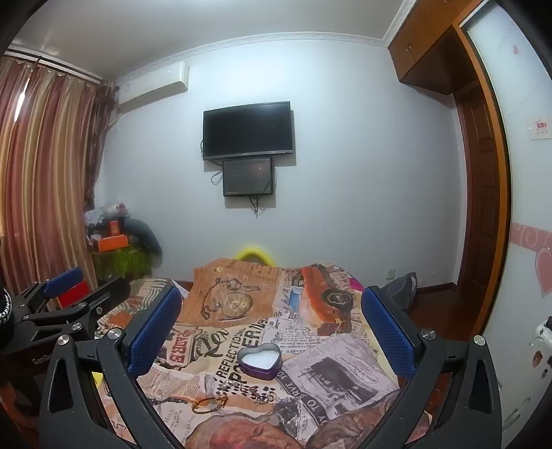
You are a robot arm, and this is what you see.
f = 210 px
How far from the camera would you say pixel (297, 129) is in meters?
1.56 m
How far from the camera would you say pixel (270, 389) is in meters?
0.34 m
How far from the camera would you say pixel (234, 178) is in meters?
1.60 m
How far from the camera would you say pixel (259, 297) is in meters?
0.83 m
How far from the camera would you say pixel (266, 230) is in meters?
1.71 m
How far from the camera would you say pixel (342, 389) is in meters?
0.31 m
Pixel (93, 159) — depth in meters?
1.60 m
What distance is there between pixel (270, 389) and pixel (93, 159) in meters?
2.48 m
